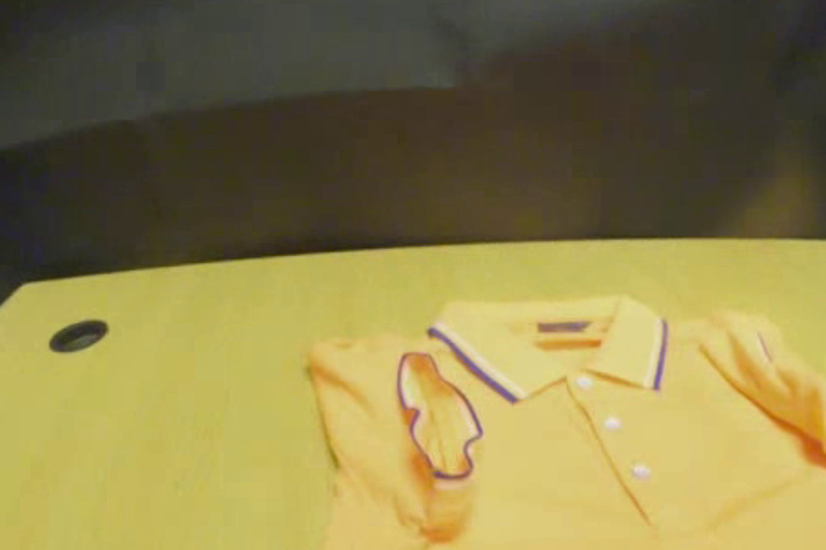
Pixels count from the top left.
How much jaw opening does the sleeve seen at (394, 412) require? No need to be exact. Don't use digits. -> Nine centimetres.
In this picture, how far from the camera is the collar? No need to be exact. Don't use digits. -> Forty-three centimetres.
